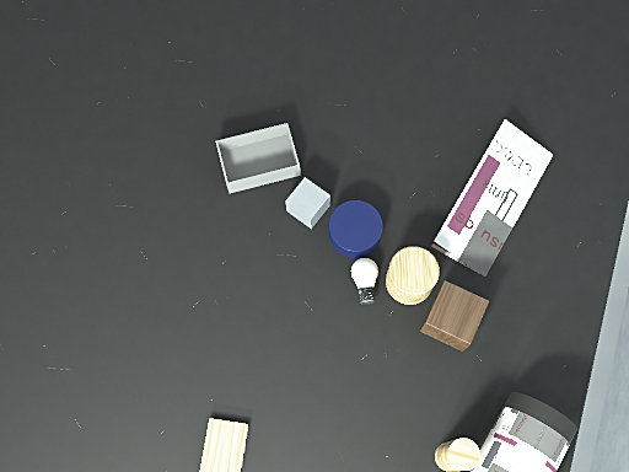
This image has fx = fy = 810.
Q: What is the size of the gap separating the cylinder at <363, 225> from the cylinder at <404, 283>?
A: around 2.2 cm
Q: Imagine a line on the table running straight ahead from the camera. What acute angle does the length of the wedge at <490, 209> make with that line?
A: around 33°
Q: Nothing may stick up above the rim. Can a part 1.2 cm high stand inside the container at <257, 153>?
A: yes
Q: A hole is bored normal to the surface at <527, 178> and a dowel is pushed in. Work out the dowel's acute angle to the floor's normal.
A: around 18°
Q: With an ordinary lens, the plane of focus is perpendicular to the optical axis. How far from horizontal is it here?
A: around 17°
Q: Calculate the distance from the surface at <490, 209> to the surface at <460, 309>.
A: around 11.5 cm
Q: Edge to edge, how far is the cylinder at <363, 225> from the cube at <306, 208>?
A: around 1.1 cm
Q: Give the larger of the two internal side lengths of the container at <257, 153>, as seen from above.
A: around 6.8 cm
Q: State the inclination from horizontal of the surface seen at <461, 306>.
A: around 0°
